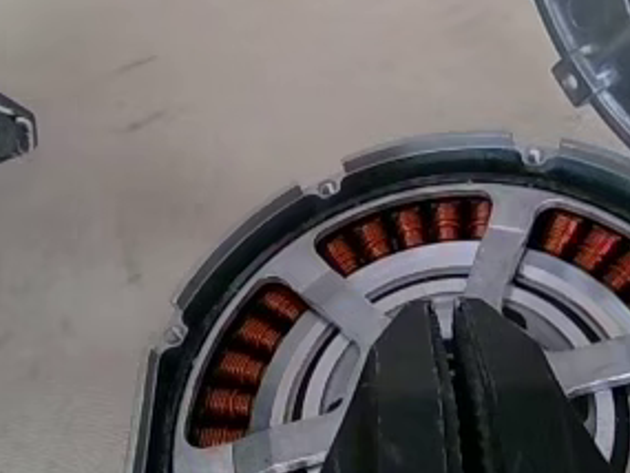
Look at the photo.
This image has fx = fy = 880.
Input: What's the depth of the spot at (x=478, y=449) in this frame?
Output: 3.1 inches
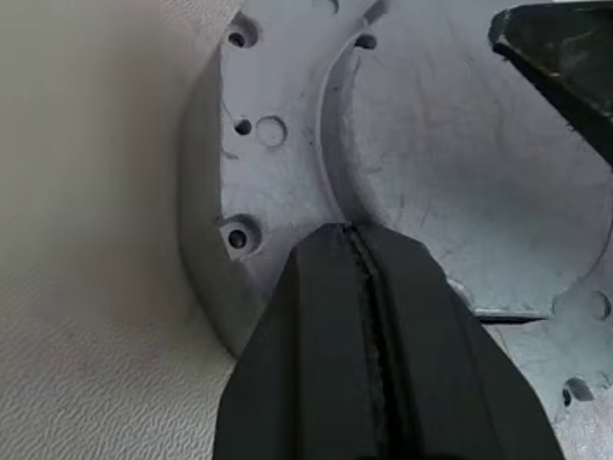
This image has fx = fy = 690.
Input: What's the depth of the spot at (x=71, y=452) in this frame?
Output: 3.9 inches
